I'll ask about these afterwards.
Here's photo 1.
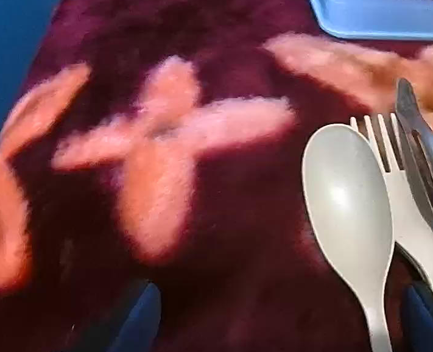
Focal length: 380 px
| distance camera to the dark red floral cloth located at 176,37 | 8.0 inches |
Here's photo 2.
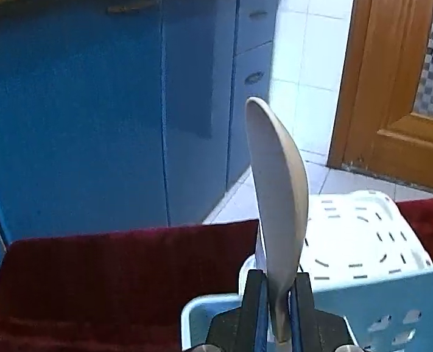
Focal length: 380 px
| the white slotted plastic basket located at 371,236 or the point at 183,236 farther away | the point at 183,236 |
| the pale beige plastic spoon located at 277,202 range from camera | 4.2 inches |
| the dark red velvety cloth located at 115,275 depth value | 12.9 inches |
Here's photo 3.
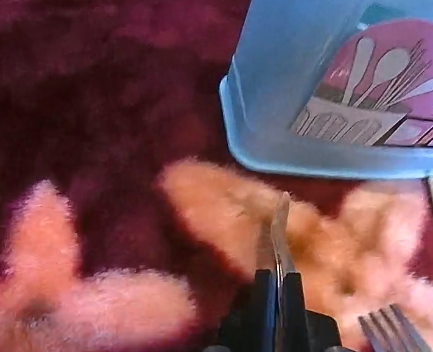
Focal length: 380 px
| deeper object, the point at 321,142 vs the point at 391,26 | the point at 321,142 |
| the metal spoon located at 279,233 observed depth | 5.7 inches |
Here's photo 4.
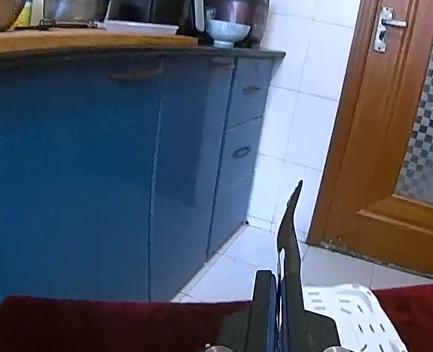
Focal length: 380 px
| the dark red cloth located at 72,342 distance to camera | 12.4 inches |
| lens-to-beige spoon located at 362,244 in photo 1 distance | 4.3 inches |
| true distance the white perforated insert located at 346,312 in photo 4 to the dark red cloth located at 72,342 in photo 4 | 10.0 inches |
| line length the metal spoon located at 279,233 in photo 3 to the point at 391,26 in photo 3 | 3.4 inches |
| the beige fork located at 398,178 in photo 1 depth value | 4.7 inches |
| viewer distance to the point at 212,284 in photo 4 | 51.7 inches |
